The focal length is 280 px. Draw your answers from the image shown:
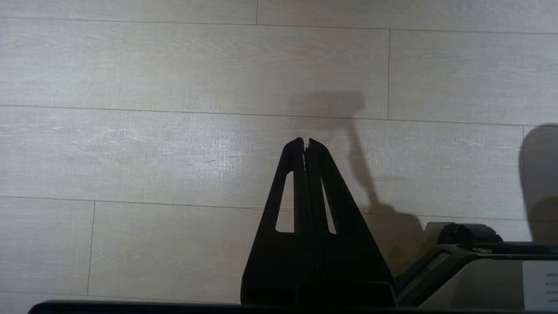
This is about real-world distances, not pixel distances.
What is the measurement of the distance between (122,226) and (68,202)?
0.130 m

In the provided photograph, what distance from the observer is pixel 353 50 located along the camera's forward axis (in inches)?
23.70

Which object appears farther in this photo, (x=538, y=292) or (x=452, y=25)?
(x=452, y=25)

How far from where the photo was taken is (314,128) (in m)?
0.596

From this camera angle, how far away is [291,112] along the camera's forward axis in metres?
0.598

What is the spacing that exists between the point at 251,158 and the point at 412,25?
44.3 cm

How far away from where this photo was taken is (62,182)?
599mm

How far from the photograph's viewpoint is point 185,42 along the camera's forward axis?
0.610m

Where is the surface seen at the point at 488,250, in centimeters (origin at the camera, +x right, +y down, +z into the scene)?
(27.8, 12.2, 37.5)

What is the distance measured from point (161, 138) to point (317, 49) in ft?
1.247

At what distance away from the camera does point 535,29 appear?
59.4 cm

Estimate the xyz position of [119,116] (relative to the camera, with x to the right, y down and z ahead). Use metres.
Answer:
(-0.346, -0.092, 0.604)

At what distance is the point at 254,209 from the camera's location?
58.8 centimetres

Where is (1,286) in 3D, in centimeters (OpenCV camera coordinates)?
(-58.6, 26.7, 59.1)

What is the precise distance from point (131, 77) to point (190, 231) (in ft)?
1.161

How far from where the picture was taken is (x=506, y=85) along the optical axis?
1.938 ft

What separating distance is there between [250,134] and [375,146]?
0.862 ft

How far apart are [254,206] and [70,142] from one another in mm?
421

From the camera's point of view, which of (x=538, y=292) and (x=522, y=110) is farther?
(x=522, y=110)

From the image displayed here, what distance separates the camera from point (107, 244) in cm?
59.0

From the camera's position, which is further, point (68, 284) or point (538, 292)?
point (68, 284)
